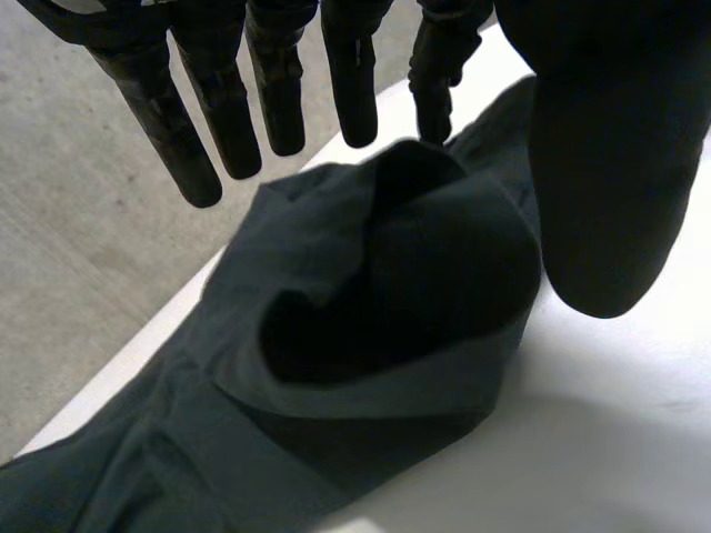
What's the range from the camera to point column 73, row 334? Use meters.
Approximately 0.595 m.
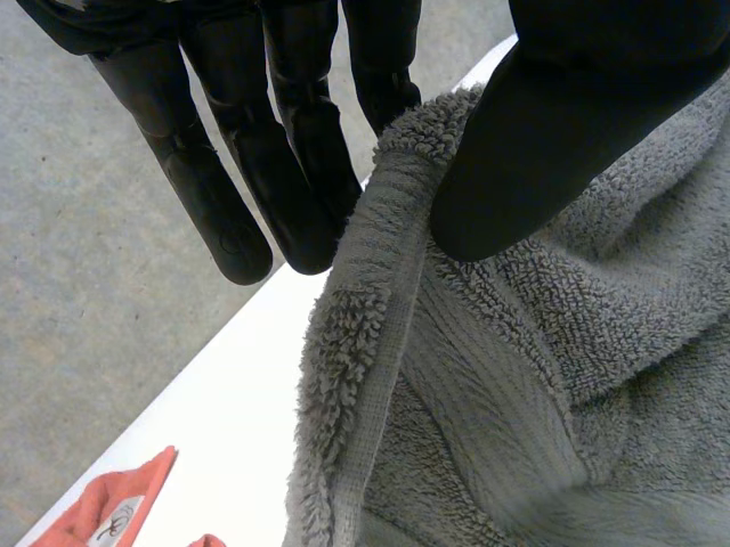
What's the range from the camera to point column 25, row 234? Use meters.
Approximately 0.550 m.
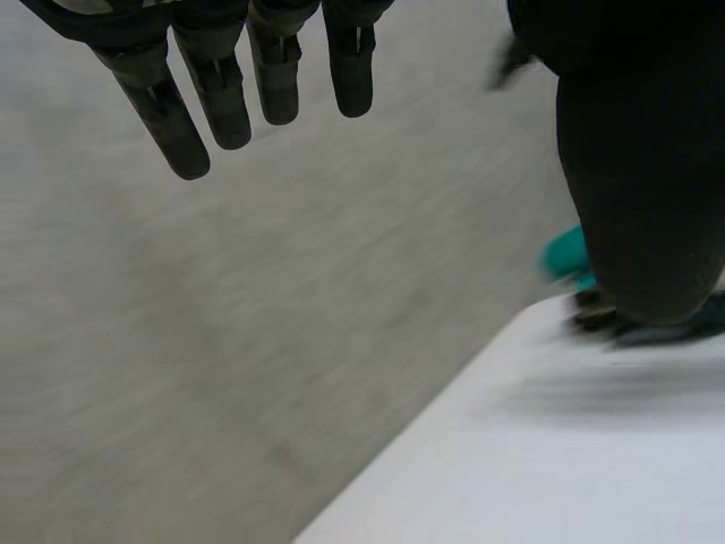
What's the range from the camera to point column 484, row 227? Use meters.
Approximately 0.988 m.
